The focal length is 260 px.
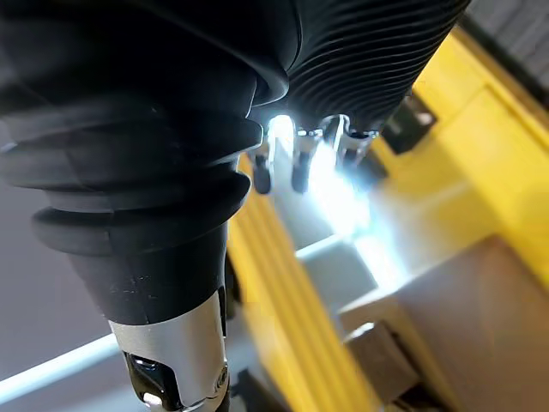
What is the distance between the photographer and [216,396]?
10.6 centimetres

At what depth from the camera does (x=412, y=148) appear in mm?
593

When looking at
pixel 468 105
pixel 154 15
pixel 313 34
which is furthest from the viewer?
pixel 468 105

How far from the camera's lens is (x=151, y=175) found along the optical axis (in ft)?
0.181

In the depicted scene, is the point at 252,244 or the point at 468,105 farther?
the point at 468,105

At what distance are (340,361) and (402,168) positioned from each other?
0.512m

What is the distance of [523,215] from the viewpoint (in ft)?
1.483

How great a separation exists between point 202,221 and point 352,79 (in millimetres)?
63

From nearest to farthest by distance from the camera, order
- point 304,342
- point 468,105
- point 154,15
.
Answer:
point 154,15, point 304,342, point 468,105

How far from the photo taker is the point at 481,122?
46.2 cm

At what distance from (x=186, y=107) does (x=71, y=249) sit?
1.68 inches

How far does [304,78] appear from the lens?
8.1cm

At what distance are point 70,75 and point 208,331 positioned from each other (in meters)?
0.080

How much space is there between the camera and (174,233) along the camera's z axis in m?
0.063

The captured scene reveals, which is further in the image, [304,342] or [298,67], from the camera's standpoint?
[304,342]

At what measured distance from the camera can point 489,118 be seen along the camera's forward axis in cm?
45.2

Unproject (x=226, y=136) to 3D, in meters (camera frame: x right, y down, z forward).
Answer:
(-0.010, -0.019, 0.062)

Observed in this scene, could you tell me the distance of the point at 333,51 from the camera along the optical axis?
7.0cm

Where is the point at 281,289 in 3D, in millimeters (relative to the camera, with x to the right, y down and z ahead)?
(16, 85, 299)

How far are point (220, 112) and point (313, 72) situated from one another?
3.7 centimetres

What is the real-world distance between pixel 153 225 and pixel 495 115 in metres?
0.600

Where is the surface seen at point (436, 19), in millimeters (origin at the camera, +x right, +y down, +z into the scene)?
(40, -47, 61)

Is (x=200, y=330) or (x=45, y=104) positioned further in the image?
(x=200, y=330)
